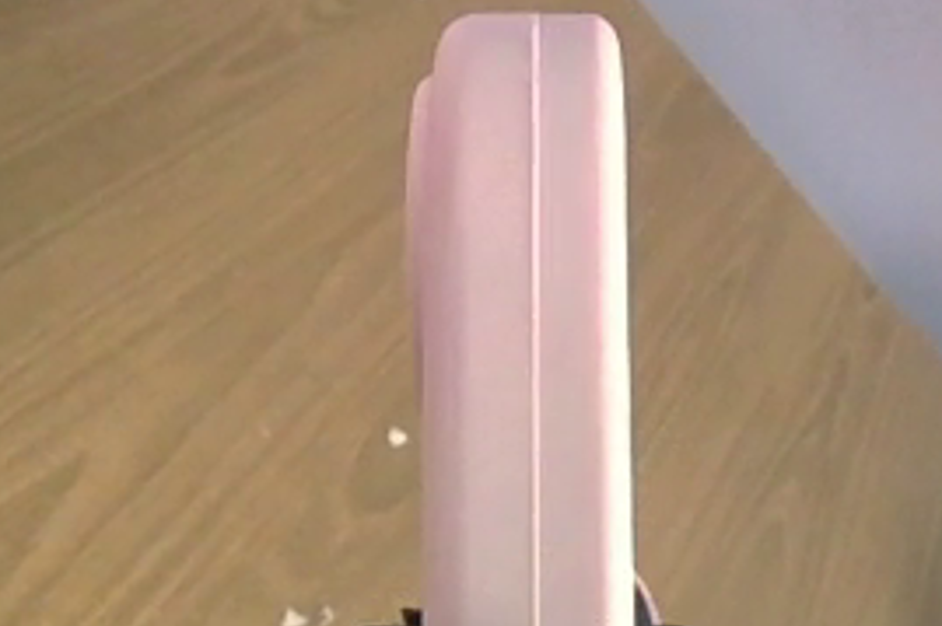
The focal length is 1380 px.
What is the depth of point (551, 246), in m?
0.085
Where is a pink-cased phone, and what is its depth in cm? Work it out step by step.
Pixel: (520, 103)
Edge pixels: (427, 532), (633, 528)
Apparent span = √((633 - 427)² + (532 - 528)²) = 206 px
Actual span ≈ 1.2 cm
Depth = focal length × actual span / apparent span = 1380 × 1.2 / 206 = 8.0 cm
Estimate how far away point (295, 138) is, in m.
0.495
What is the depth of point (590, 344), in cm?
8.3
